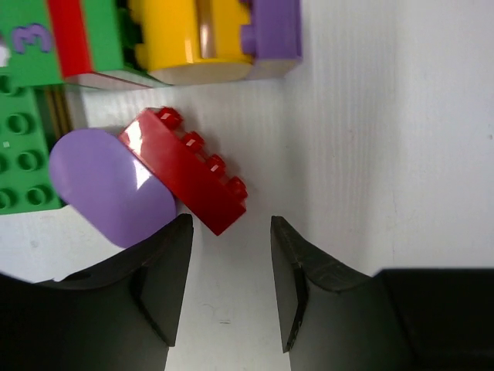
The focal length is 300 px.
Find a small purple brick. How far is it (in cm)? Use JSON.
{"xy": [96, 175], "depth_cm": 13.4}
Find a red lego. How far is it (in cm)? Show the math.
Pixel: (172, 152)
Endpoints: (138, 115), (239, 217)
Apparent size = √((239 − 138)² + (217 − 115)²) = 144 px
Physical size ≈ 6.3 cm
Depth = focal length × physical size / apparent size = 300 × 6.3 / 144 = 13.1 cm
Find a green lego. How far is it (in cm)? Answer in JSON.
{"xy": [33, 121], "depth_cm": 13.0}
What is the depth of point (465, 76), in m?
0.16
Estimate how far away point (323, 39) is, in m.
0.16
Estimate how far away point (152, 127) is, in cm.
12.9
